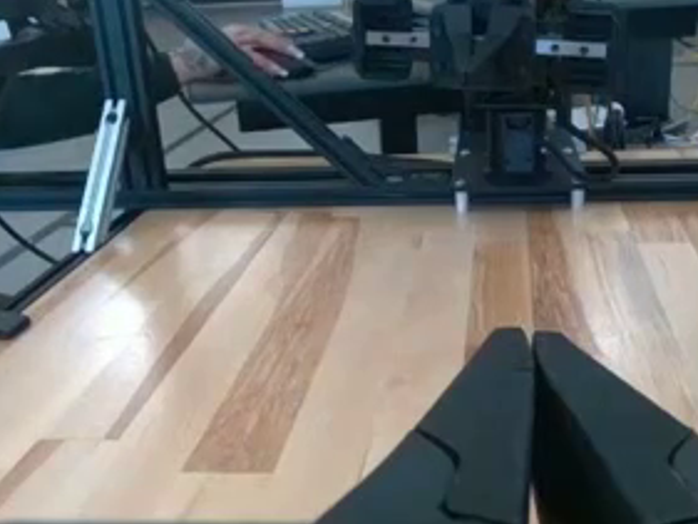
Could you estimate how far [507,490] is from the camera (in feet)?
0.209

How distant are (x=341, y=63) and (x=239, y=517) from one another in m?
0.839

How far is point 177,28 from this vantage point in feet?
2.597

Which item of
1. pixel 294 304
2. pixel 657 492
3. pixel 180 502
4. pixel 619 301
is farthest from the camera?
pixel 294 304

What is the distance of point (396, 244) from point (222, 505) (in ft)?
1.086

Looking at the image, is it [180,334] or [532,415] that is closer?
[532,415]

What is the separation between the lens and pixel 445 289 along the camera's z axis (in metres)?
0.583

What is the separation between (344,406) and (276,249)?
0.836 feet

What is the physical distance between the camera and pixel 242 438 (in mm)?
434

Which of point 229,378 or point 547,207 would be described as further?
point 547,207

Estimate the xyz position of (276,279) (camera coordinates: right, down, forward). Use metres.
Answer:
(-0.052, 0.013, 0.625)

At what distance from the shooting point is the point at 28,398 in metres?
0.495

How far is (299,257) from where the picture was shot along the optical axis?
665 millimetres

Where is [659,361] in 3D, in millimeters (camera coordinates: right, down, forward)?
(183, 59, 462)

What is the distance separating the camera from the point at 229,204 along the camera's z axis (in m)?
0.804

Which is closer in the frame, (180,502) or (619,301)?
(180,502)

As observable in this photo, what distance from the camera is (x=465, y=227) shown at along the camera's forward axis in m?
0.695

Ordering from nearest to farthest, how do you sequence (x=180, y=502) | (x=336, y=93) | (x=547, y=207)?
(x=180, y=502)
(x=547, y=207)
(x=336, y=93)

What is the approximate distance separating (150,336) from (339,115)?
55.7 cm

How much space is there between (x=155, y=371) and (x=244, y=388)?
0.211ft

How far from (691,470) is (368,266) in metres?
0.572

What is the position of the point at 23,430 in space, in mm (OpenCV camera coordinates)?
(-172, 90, 464)

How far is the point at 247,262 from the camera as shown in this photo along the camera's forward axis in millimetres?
662
